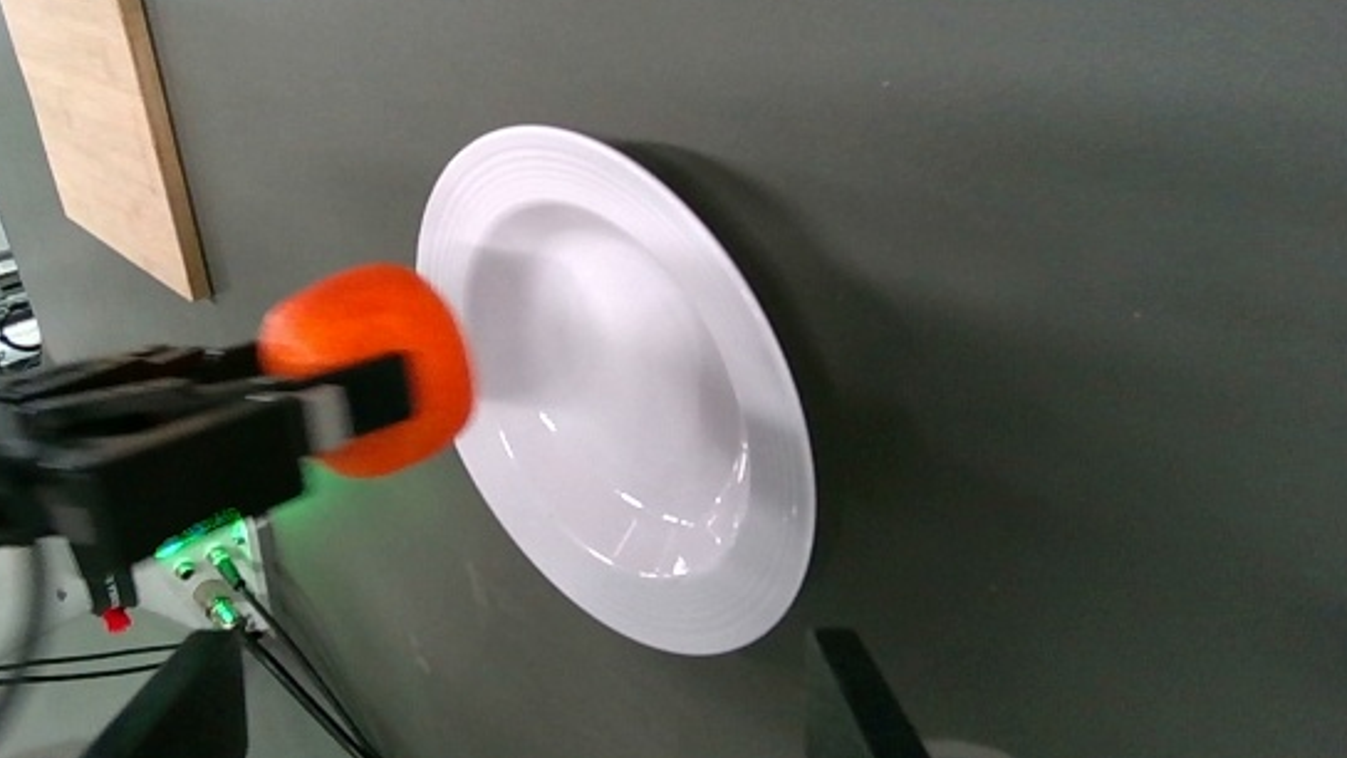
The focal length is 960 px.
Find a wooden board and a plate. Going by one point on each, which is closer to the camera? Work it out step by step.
Wooden board: at (105, 125), depth ≈ 77.7 cm
Plate: at (627, 395), depth ≈ 39.4 cm
Compare the depths: 39.4 < 77.7
Answer: plate
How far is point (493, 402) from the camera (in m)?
0.448
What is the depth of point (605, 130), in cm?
36.5
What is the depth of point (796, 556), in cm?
31.5
